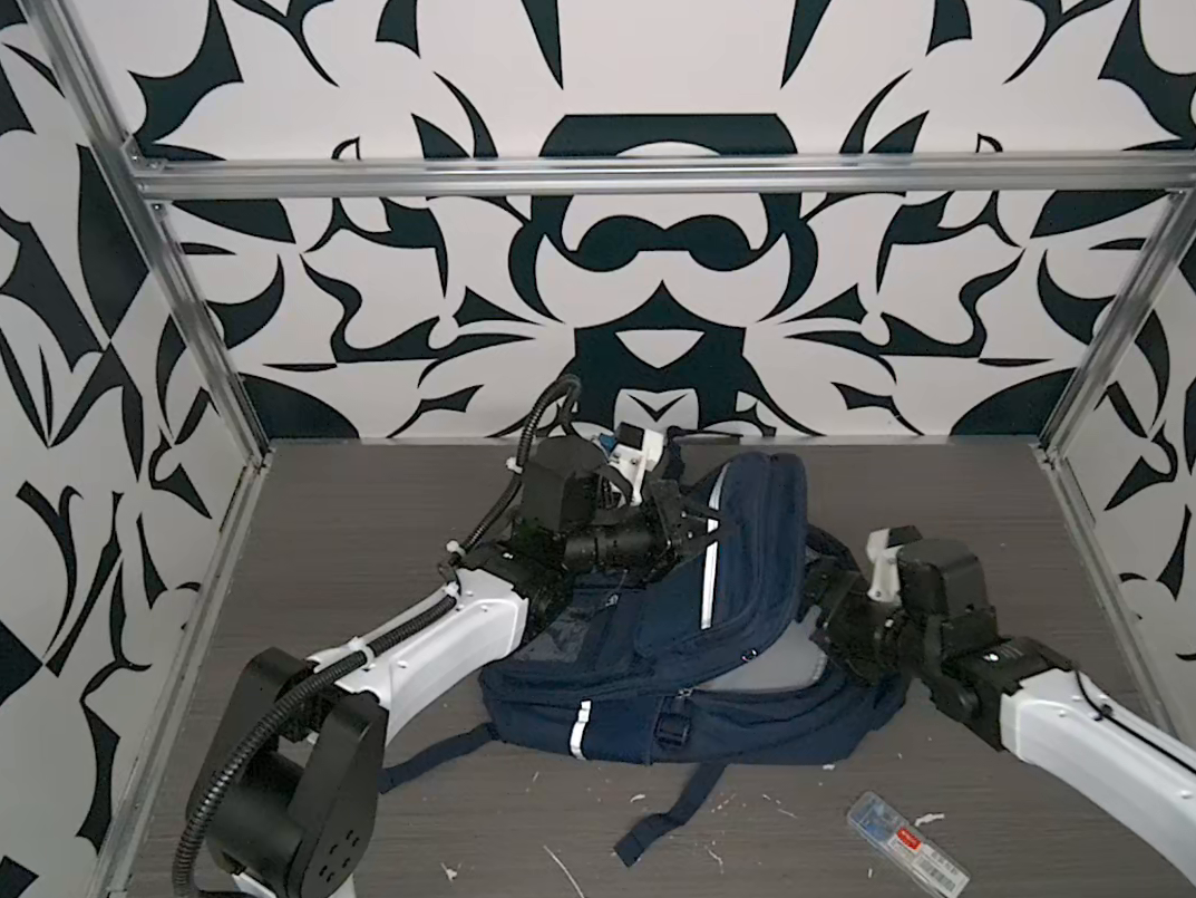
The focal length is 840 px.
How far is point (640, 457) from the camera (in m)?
0.810
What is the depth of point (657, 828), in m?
0.878
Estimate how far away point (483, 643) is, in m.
0.621
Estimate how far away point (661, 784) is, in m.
0.907
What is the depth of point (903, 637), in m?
0.726
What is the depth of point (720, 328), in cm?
114.6
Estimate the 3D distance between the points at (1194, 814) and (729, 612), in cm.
38.4
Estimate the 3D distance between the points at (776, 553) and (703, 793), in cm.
27.8
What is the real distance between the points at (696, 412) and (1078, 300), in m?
0.528
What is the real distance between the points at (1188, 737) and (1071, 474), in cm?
42.8
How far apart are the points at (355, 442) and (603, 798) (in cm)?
68.1
